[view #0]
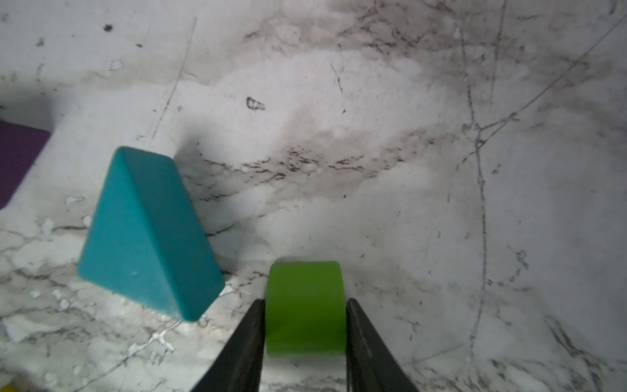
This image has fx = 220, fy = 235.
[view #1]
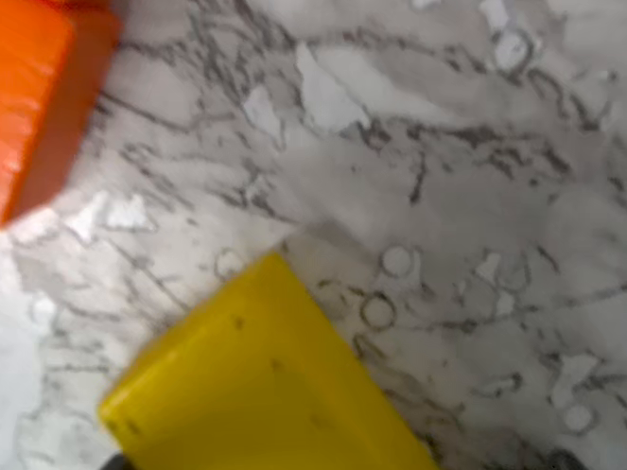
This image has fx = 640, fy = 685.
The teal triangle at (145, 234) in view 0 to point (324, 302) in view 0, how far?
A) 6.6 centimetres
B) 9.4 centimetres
A
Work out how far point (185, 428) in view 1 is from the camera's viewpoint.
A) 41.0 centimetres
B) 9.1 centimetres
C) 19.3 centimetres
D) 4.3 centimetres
B
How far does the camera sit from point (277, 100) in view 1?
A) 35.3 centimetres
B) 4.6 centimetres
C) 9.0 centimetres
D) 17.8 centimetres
C
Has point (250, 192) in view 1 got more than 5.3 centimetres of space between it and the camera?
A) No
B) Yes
B
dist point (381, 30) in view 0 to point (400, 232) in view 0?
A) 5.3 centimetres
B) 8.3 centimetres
B
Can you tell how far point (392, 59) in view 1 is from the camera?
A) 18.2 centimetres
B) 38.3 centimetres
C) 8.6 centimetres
C
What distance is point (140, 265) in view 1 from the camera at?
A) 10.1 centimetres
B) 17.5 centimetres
A
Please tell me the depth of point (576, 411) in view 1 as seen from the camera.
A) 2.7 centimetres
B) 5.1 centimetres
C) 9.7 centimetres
C
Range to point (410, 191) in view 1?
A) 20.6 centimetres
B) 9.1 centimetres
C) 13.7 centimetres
B
